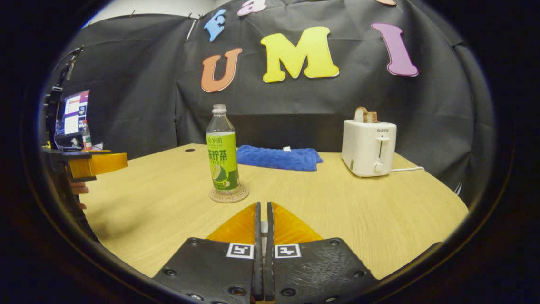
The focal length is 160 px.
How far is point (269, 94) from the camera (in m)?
0.732
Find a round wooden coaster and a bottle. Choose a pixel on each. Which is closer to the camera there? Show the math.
Round wooden coaster: at (240, 195), depth ~ 31.9 cm
Bottle: at (219, 130), depth ~ 28.9 cm
Depths: 28.9 < 31.9
Answer: bottle
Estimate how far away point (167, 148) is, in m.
1.092
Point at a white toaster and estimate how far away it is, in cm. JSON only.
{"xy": [369, 137], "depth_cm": 33.9}
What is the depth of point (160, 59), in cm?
91.7
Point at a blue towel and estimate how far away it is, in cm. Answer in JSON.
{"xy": [299, 159], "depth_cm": 54.8}
